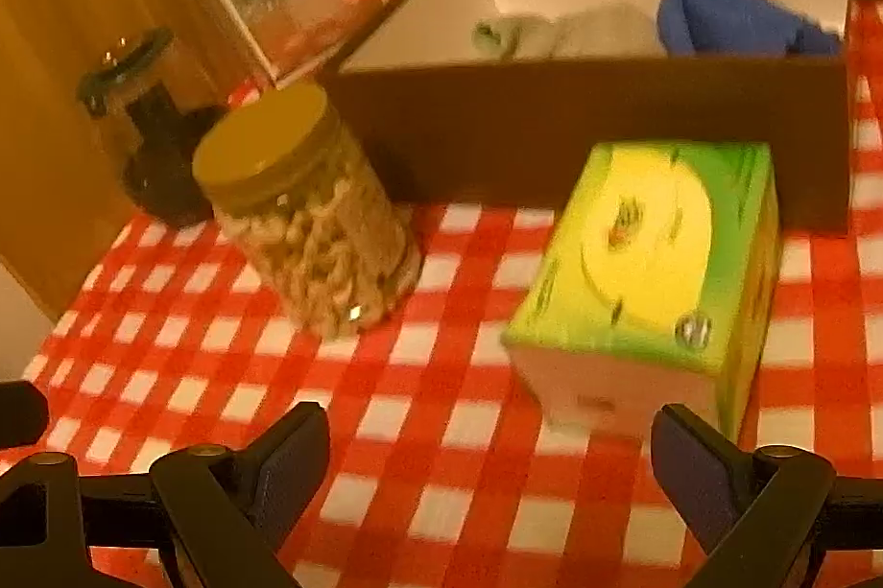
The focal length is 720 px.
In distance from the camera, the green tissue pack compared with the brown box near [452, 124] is closer.
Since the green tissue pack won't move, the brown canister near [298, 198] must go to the right in the image to meet it.
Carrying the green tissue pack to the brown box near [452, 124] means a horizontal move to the left in the frame.
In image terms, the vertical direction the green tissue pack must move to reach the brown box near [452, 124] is up.
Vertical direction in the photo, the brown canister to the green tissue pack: down.
